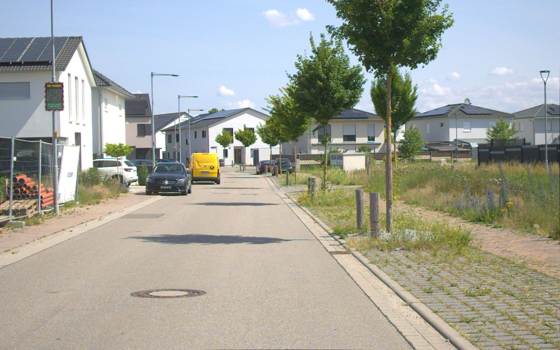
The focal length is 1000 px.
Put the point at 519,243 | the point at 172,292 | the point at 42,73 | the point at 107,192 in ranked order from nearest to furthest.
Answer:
the point at 172,292
the point at 519,243
the point at 107,192
the point at 42,73

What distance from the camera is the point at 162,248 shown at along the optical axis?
17102 millimetres

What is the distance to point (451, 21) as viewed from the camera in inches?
712

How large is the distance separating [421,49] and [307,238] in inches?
169

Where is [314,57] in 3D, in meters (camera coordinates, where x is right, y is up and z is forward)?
(1.23, 3.86, 34.13)

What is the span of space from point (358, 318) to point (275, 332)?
1.12 meters

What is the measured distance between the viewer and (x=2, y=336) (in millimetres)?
8652

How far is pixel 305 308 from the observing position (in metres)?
10.3

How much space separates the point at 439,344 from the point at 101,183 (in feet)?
111

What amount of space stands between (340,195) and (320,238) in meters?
13.0

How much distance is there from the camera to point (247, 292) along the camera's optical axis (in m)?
11.5

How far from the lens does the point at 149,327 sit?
9089 millimetres

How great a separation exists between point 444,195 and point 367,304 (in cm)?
1924

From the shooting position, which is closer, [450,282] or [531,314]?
[531,314]

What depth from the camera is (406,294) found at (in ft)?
36.7

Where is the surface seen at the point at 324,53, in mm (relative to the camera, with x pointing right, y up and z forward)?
(1612, 4048, 34489)

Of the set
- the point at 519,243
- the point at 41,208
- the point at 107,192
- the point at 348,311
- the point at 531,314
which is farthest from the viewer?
the point at 107,192

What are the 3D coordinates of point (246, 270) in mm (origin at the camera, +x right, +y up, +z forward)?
(-445, -1360, 13788)

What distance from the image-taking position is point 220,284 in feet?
40.1

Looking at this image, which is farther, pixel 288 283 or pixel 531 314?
pixel 288 283

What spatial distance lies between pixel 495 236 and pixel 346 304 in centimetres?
815

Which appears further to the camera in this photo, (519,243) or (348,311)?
(519,243)

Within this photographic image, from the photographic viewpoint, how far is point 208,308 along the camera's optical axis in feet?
33.6
